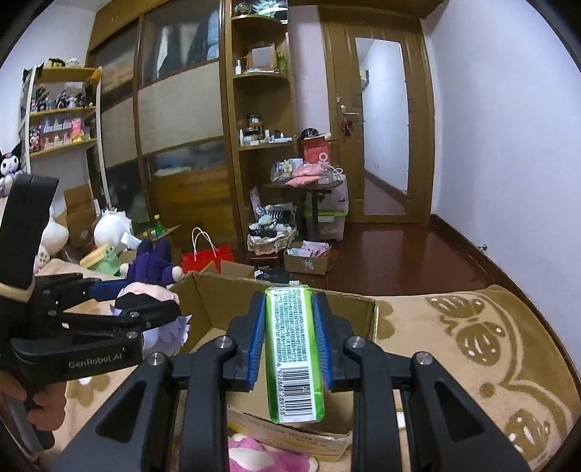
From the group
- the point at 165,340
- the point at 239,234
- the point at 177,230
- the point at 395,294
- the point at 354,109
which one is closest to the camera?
the point at 165,340

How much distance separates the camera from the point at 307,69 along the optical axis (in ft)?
4.698

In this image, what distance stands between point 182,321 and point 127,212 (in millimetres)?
1872

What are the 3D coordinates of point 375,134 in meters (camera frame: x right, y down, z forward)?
(0.694, -0.835, 1.629)

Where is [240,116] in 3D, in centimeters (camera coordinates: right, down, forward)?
(-29.1, -70.3, 117.6)

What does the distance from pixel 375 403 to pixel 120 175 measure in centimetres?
198.6

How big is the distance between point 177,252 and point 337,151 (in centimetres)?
137.1

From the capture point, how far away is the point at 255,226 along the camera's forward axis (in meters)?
1.342

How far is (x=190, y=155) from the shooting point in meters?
1.314

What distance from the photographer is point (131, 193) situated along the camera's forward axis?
1467 mm

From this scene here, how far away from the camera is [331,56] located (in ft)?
4.461

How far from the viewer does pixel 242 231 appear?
1.353 metres

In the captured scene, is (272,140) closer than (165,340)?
No

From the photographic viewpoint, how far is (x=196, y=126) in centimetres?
113.6

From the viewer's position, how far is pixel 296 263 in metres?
1.213

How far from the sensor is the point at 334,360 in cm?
7.0

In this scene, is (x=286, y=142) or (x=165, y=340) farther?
(x=286, y=142)

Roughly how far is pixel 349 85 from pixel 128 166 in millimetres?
1818

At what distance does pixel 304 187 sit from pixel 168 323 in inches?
38.70

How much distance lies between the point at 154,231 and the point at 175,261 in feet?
0.718

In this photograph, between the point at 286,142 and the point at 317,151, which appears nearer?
the point at 286,142

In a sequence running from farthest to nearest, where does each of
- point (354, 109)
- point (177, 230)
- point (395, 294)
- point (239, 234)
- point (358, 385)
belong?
point (354, 109)
point (239, 234)
point (177, 230)
point (395, 294)
point (358, 385)

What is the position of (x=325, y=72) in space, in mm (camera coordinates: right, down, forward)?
(274, -1294, 1429)
